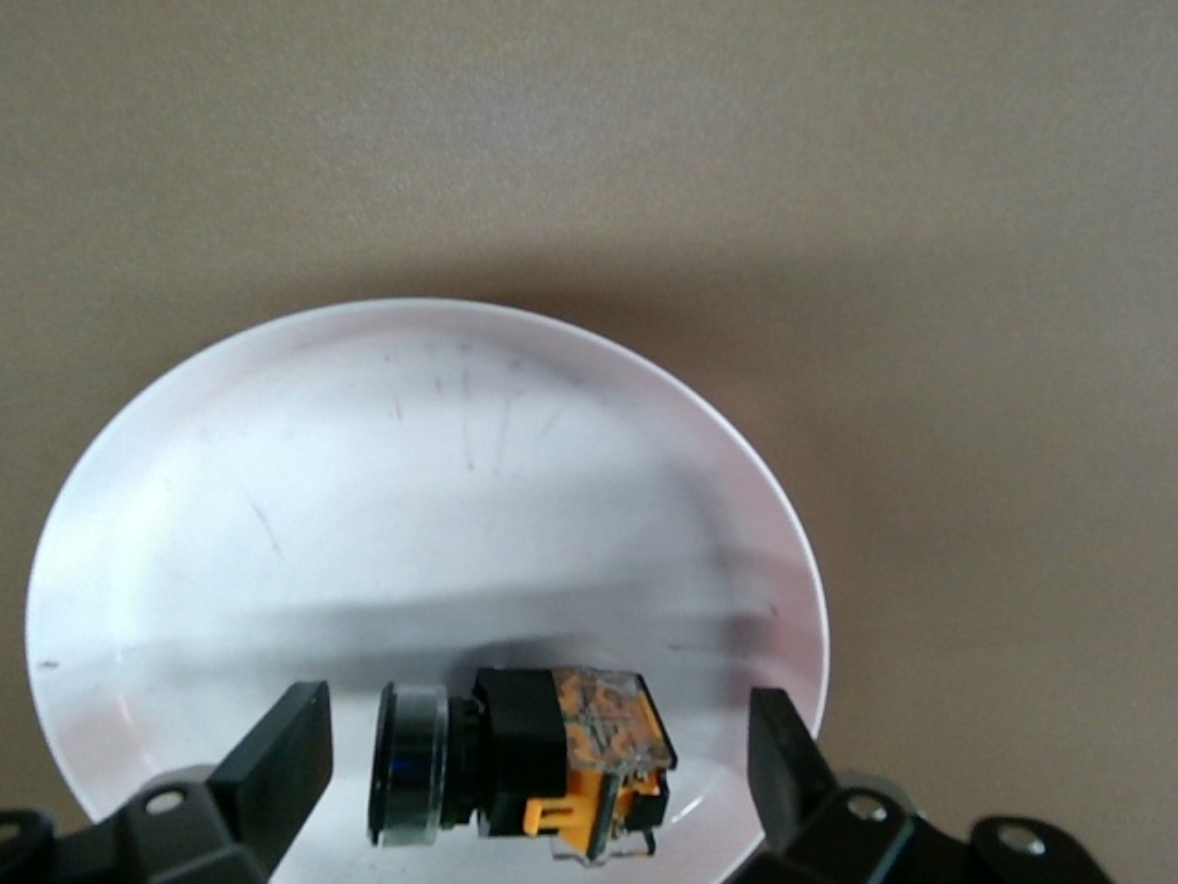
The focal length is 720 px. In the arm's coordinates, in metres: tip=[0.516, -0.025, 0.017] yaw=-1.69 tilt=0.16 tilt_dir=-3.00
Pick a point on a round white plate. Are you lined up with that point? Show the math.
Round white plate: pixel (374, 492)
Going straight down, the gripper lands at: (546, 699)
Offset right in the picture ~ -0.040 m
Offset up in the picture ~ 0.046 m
Picture right, in the arm's axes = (cos(yaw), sin(yaw)) = (cos(-1.69), sin(-1.69)) = (-0.119, -0.993)
Picture up, in the arm's axes = (-sin(yaw), cos(yaw)) = (0.993, -0.119)
Move = offset right * picture right + offset up * picture up = -0.040 * (-0.119, -0.993) + 0.046 * (0.993, -0.119) = (0.050, 0.034) m
New position = tip + move = (0.516, -0.025) + (0.050, 0.034) = (0.566, 0.009) m
Distance to move = sqrt(0.050**2 + 0.034**2) = 0.060 m
Lined up (within 0.02 m)? 0.060 >= 0.02, so no
